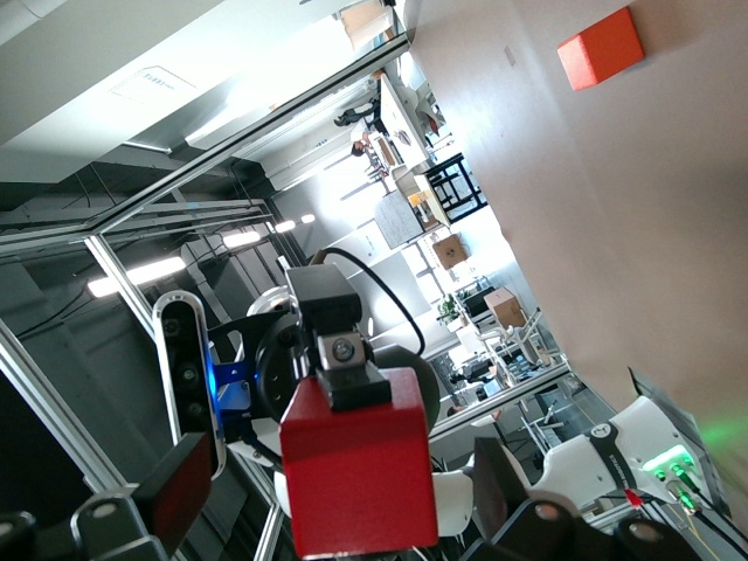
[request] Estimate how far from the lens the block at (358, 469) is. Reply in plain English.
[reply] The distance from the camera to the block at (358, 469) is 6.0 inches.
